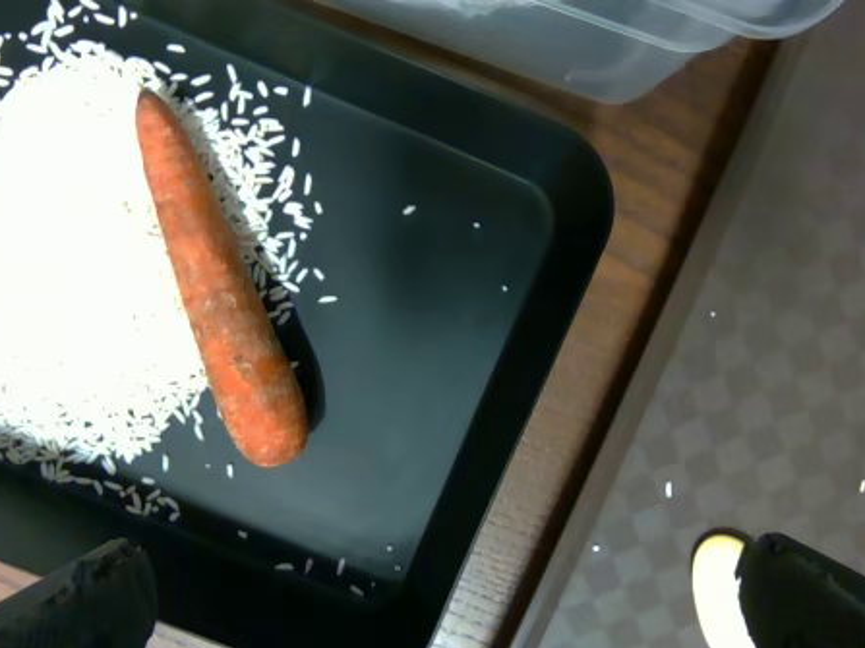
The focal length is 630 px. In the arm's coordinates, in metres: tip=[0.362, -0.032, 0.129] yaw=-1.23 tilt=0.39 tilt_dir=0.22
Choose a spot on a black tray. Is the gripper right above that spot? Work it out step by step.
Black tray: pixel (434, 341)
Where the gripper would land: (421, 417)
Gap right in the picture ≈ 0.004 m
Gap up in the picture ≈ 0.027 m
Picture right, in the arm's axes = (cos(yaw), sin(yaw)) = (cos(-1.23), sin(-1.23)) = (0.334, -0.942)
Picture up, in the arm's axes = (-sin(yaw), cos(yaw)) = (0.942, 0.334)
Move = gap right × picture right + gap up × picture up = 0.004 × (0.334, -0.942) + 0.027 × (0.942, 0.334) = (0.027, 0.005) m
New position = tip + move = (0.362, -0.032) + (0.027, 0.005) = (0.389, -0.027) m
Length of the move = √(0.027² + 0.005²) = 0.027 m
Lined up (within 0.02 m)? 0.027 ≥ 0.02, so no
